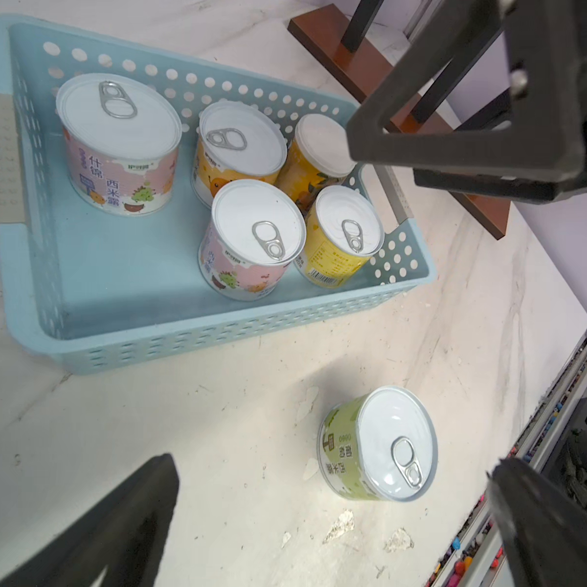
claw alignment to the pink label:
157 millimeters to the left, 45 millimeters up
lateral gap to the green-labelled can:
29 millimeters to the right
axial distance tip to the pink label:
183 millimeters
